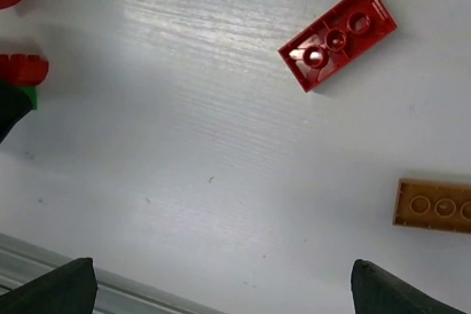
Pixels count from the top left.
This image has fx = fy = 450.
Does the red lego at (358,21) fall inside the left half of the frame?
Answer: no
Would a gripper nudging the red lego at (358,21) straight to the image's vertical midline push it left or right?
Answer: left
